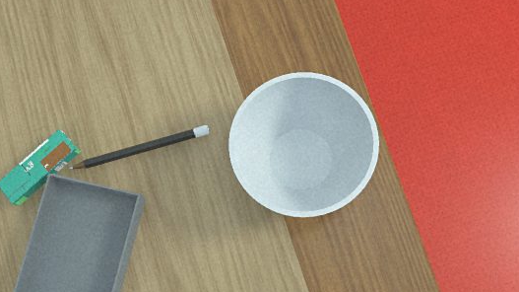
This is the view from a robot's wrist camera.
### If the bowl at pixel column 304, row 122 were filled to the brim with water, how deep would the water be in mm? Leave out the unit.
54

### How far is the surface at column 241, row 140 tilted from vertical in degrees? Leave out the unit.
19

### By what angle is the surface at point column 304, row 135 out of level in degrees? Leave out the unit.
1

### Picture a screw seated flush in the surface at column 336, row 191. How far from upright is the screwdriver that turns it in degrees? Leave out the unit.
60

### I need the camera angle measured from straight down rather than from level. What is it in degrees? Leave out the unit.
15

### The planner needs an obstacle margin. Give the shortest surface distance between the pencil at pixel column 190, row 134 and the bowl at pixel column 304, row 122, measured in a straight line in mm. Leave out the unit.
44

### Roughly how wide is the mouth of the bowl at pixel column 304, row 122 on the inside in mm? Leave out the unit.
108

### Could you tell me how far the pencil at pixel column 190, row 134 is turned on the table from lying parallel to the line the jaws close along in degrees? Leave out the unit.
14

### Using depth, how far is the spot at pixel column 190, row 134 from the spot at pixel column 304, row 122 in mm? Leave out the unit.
102

